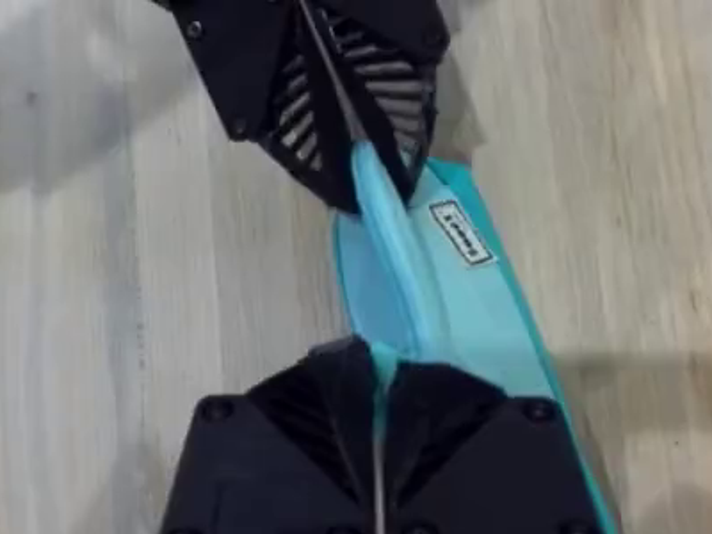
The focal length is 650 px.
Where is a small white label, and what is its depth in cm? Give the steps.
Position in the image: (449, 216)
Opposite edges: (440, 203), (484, 264)
Apparent size = sqrt((484 - 440)^2 + (264 - 203)^2) = 75 px
Real size ≈ 3.3 cm
Distance from the camera = focal length * real size / apparent size = 650 * 3.3 / 75 = 28.6 cm
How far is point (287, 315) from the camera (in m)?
0.343
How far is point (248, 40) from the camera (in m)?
0.225
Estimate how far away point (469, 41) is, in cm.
33.3
